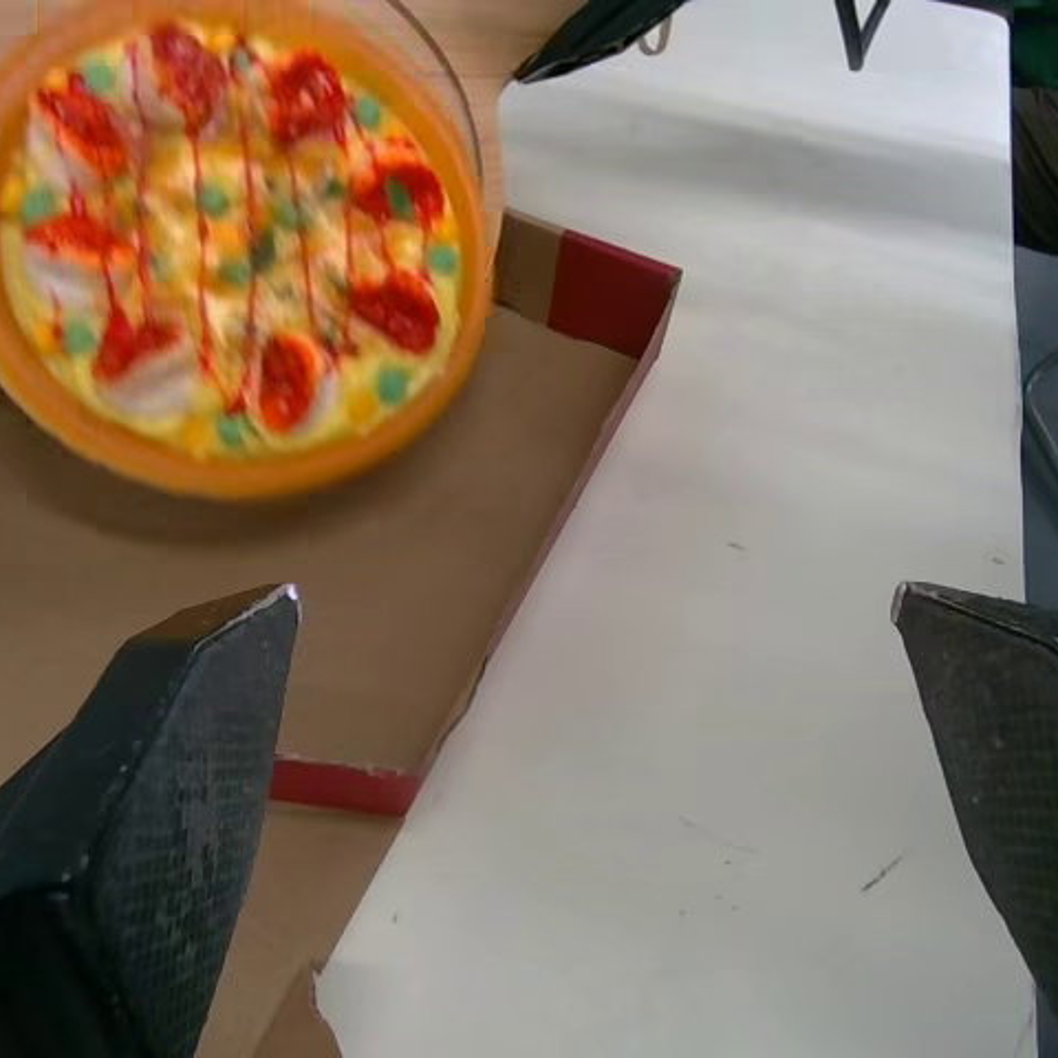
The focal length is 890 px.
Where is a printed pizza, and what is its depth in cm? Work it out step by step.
Pixel: (234, 263)
Edges: (1, 240), (455, 240)
Size in the image = 455 − 1 = 454 px
Physical size ≈ 13.2 cm
Depth = focal length × physical size / size in the image = 890 × 13.2 / 454 = 25.9 cm
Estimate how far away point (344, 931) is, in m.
0.218
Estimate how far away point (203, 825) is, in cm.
7.2
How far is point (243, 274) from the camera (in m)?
0.267
